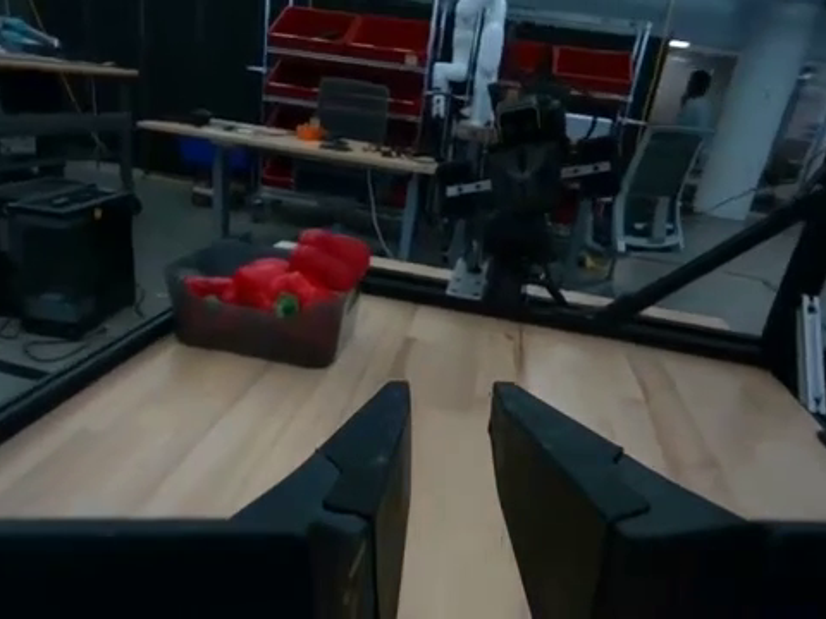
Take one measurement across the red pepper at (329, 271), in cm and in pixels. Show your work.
True size: about 7.6 cm
Edges: (291, 253), (354, 284)
Size in pixels = sqrt((354 - 291)^2 + (284 - 253)^2) = 70 px
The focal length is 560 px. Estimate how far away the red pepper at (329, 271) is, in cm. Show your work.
Distance = focal length * true size / size in pixels = 560 * 7.6 / 70 = 60.8 cm
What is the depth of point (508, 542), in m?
0.387
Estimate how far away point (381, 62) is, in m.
3.349
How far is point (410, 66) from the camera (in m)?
3.305
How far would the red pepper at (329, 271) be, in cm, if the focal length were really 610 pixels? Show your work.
Distance = focal length * true size / size in pixels = 610 * 7.6 / 70 = 66.2 cm
